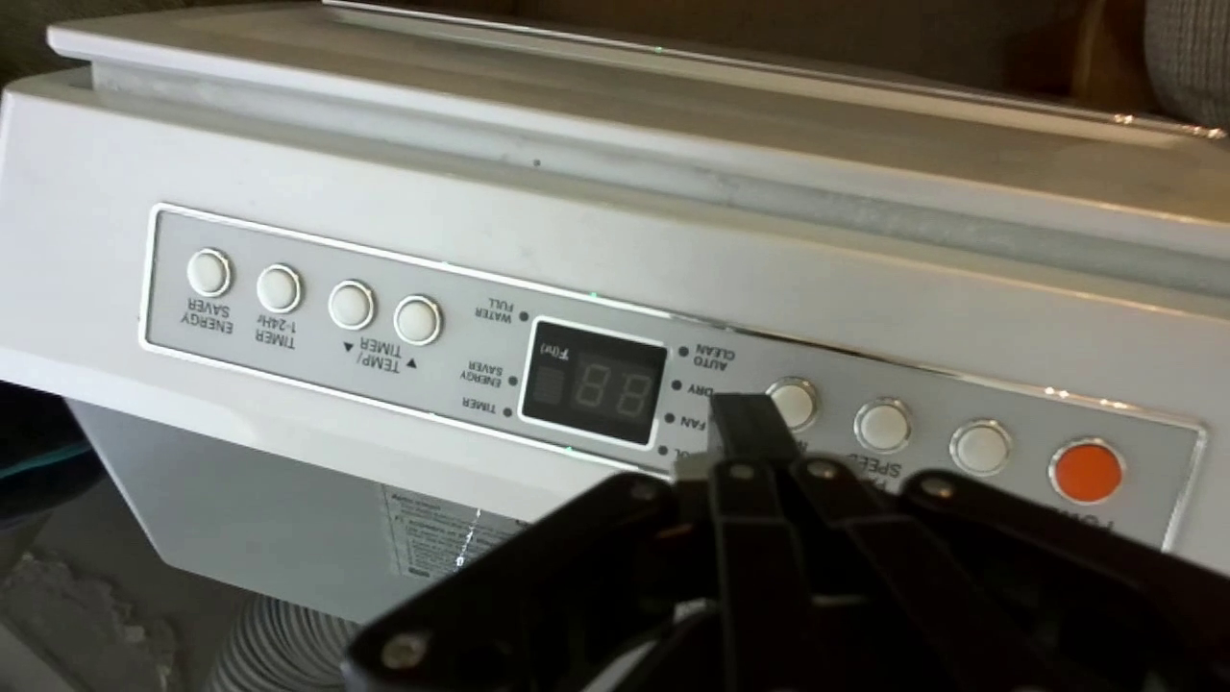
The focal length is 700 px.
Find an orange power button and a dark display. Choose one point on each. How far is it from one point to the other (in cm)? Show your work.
Orange power button: pixel (1085, 470), depth ≈ 18.7 cm
Dark display: pixel (595, 383), depth ≈ 21.0 cm
Offset in the image plane ≈ 13.3 cm
Depth offset = 21.0 − 18.7 = 2.3 cm
Distance = √(offset in the image plane² + depth offset²) = √(13.3² + 2.3²) = 13.5 cm
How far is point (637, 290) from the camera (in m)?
0.204
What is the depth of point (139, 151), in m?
0.230
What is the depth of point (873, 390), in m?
0.195
